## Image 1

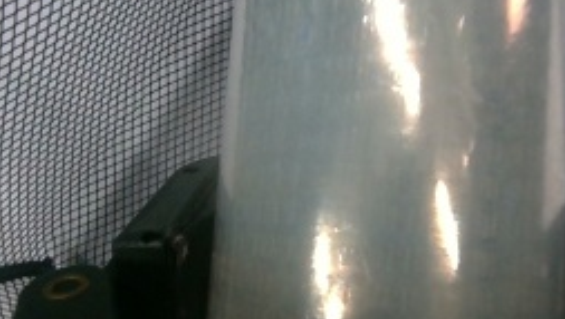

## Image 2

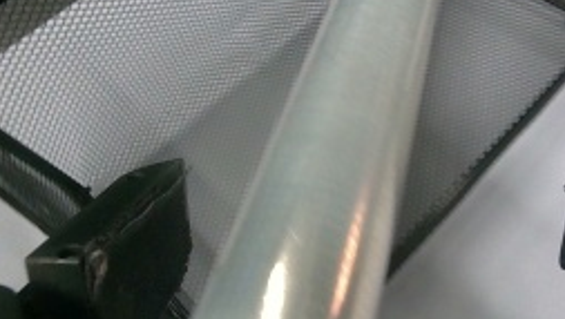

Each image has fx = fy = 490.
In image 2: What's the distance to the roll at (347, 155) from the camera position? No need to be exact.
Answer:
17 centimetres
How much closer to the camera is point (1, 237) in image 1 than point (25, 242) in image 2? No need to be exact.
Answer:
8 centimetres
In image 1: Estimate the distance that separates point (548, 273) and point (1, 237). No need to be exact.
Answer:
22 centimetres
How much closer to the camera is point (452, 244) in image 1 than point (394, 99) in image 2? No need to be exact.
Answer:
13 centimetres
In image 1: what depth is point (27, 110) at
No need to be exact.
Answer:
22 centimetres
